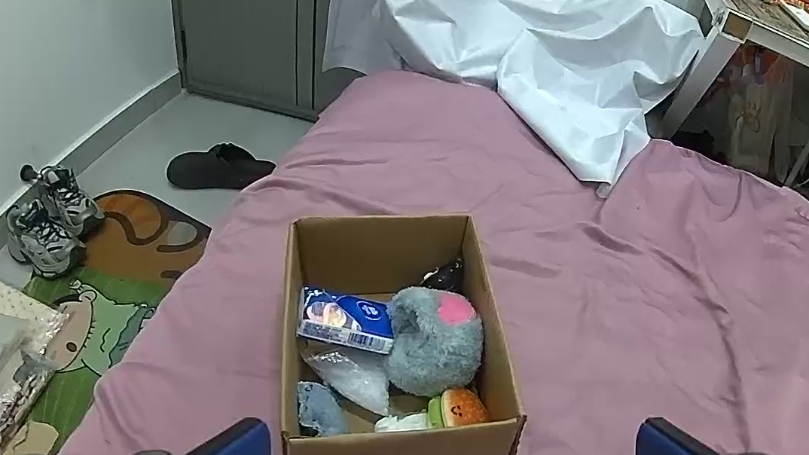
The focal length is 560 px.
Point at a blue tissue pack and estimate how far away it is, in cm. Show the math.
Position in the image: (333, 318)
Edge pixels: (299, 310), (391, 330)
Span in the image = √((391 − 299)² + (330 − 310)²) = 94 px
Physical span ≈ 7.2 cm
Depth = focal length × physical span / span in the image = 560 × 7.2 / 94 = 42.9 cm
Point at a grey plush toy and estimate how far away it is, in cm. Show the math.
Position in the image: (438, 328)
Edge pixels: (434, 396), (435, 290)
Span in the image = √((435 − 434)² + (396 − 290)²) = 106 px
Physical span ≈ 7.9 cm
Depth = focal length × physical span / span in the image = 560 × 7.9 / 106 = 41.7 cm
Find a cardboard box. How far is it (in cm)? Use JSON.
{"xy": [367, 257], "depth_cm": 48.9}
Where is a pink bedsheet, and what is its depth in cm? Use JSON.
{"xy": [697, 297], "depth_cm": 57.0}
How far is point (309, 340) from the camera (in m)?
0.414
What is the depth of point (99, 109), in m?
1.288
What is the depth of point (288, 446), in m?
0.329
